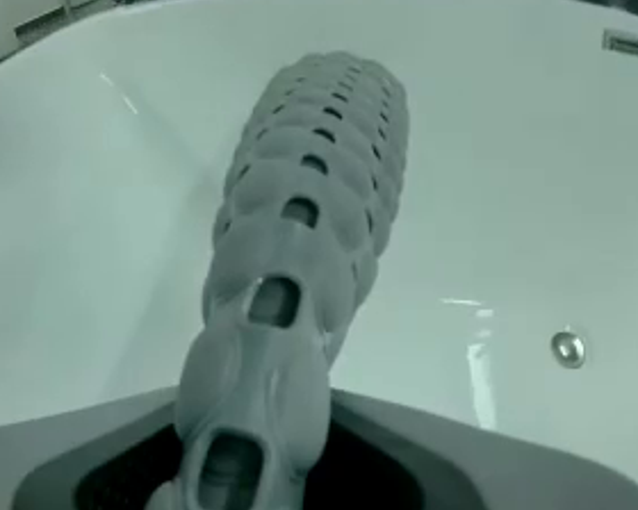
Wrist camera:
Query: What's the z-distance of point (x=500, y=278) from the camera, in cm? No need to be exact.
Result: 58
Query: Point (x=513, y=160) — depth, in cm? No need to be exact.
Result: 46
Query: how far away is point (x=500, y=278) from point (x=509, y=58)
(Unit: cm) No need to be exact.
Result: 36
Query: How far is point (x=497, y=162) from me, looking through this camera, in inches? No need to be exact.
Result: 18
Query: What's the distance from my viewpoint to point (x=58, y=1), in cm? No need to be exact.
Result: 242
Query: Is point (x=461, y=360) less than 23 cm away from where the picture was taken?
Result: no
